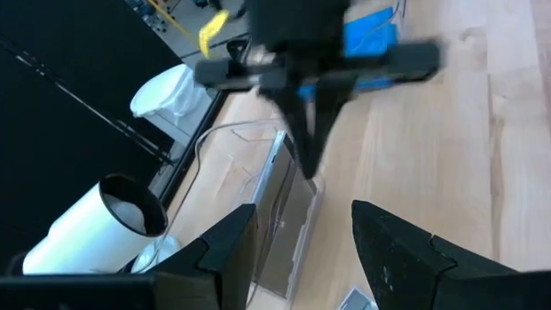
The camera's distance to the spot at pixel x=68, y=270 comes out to 13.4 in.
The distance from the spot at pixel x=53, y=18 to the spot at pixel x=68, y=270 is 82.3 in.
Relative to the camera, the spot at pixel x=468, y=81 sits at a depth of 14.5 in.
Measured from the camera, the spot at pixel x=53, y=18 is 70.4 in away.
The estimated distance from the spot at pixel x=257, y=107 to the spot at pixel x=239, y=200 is 8.4 in.
